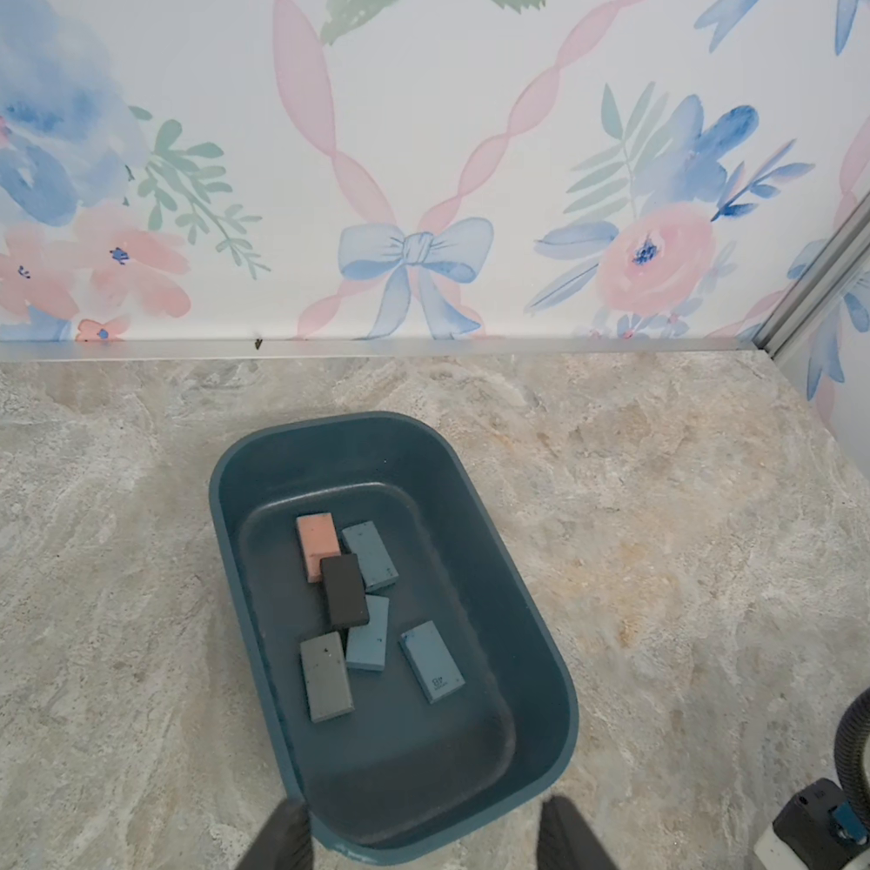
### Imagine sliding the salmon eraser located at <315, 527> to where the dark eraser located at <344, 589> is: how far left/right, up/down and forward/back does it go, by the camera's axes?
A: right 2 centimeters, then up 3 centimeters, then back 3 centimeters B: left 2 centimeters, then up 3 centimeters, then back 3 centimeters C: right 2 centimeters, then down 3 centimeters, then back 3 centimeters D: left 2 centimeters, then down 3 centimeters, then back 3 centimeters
C: right 2 centimeters, then down 3 centimeters, then back 3 centimeters

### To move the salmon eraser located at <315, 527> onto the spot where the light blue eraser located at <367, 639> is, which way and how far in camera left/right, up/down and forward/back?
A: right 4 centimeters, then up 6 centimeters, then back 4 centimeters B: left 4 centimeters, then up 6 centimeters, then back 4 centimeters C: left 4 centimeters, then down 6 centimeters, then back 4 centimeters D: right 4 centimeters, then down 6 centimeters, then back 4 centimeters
D: right 4 centimeters, then down 6 centimeters, then back 4 centimeters

